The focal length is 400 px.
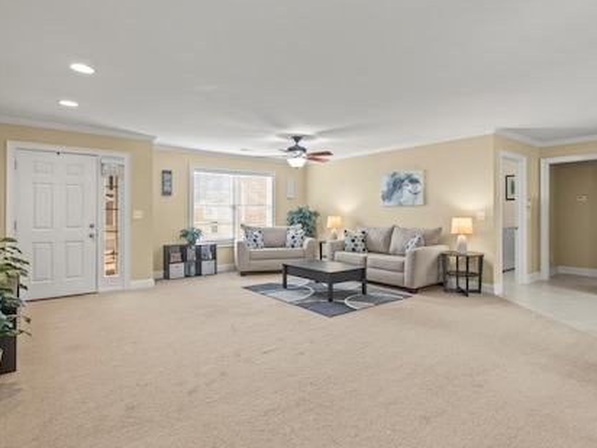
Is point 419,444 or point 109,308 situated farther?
point 109,308

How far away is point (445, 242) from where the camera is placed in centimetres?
646

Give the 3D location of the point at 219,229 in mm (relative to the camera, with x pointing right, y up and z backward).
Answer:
(-1587, -108, -8344)

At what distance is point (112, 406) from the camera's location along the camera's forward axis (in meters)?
2.62

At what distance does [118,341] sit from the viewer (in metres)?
3.89

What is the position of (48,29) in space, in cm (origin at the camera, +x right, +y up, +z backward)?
(-169, 132, -280)

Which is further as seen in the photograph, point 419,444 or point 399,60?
point 399,60

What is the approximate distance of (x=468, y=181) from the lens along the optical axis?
6.05 metres

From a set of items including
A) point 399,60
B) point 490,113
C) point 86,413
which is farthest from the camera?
point 490,113

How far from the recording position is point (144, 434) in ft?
7.52

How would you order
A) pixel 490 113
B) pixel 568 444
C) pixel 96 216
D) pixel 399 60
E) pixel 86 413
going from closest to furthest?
pixel 568 444 → pixel 86 413 → pixel 399 60 → pixel 490 113 → pixel 96 216

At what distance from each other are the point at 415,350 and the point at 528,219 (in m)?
4.31

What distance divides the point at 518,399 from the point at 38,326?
4.51 meters

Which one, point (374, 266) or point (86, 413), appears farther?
point (374, 266)

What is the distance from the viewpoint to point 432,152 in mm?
6608

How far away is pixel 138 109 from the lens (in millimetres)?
4841

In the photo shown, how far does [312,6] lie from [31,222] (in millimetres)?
4990

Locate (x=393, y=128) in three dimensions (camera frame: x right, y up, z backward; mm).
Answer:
(1367, 1370, -5640)

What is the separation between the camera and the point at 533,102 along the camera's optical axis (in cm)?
421

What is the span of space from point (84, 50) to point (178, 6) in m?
1.15

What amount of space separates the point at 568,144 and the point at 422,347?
495 centimetres

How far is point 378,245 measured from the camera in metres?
6.98

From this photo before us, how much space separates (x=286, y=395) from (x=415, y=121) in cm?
386
